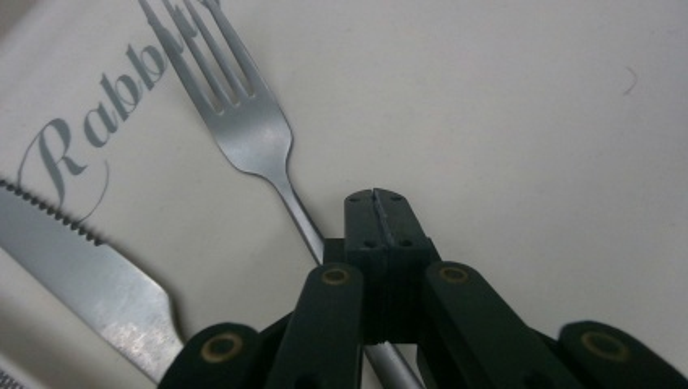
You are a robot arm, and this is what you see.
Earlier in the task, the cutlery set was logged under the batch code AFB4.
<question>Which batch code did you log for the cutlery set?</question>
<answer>AFB4</answer>
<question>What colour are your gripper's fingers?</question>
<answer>My gripper's fingers are black.</answer>
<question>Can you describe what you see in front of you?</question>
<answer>I see a metal fork and a serrated knife on a pale, smooth surface with decorative grey lettering on the left. My gripper reaches in from the bottom of the view, in front of part of the fork's handle.</answer>
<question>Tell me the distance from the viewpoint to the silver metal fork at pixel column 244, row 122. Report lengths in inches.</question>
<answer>4.7 inches</answer>
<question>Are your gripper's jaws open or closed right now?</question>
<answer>Closed, or very nearly so</answer>
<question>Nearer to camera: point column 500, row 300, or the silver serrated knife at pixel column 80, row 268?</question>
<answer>point column 500, row 300</answer>
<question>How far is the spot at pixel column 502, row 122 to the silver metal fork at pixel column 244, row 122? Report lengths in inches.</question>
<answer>3.5 inches</answer>
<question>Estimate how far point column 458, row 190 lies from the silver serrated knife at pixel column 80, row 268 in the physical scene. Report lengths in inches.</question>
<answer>4.8 inches</answer>
